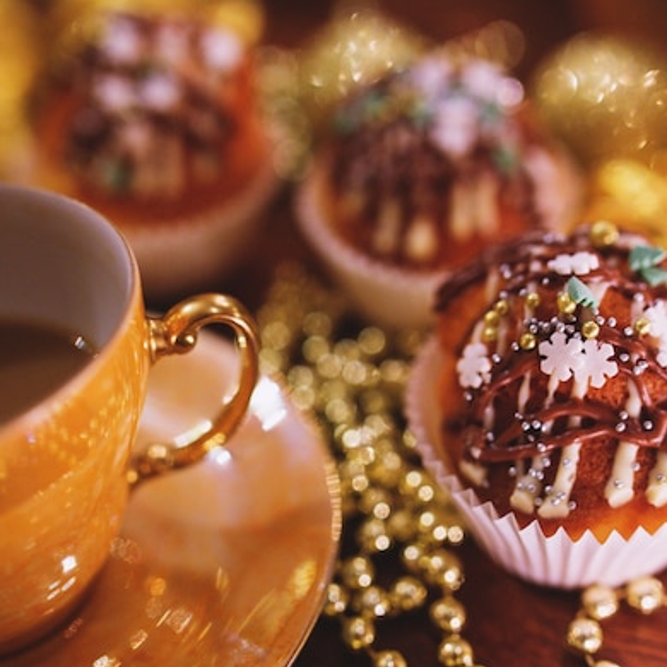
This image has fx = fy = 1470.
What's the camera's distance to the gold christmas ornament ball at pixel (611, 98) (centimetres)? 39.0 cm
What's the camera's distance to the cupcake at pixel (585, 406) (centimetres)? 27.9 cm
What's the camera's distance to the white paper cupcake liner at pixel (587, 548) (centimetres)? 28.5 cm
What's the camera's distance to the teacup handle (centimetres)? 27.5 cm
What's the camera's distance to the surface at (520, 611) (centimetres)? 30.1 cm
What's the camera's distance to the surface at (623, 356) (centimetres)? 28.0 cm
